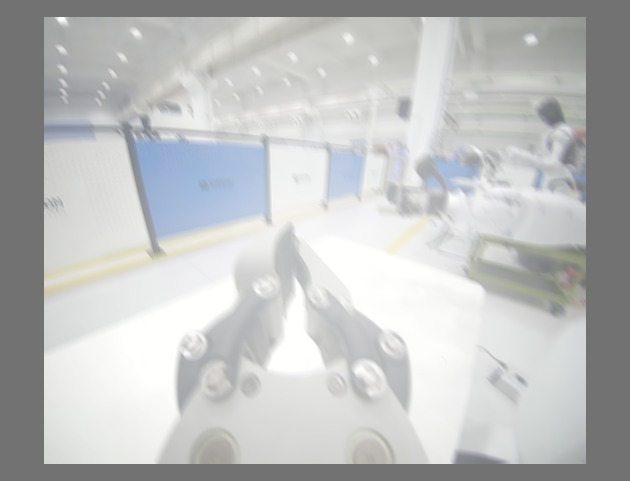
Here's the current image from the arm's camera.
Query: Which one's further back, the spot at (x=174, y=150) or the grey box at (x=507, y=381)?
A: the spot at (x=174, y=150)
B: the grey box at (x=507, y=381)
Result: A
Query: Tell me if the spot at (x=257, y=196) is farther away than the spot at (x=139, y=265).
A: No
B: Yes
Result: B
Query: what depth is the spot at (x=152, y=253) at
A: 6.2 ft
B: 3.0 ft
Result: A
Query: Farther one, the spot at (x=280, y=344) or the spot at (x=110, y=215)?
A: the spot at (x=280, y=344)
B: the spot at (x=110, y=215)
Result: B
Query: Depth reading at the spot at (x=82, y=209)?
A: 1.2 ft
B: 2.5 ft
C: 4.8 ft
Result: C
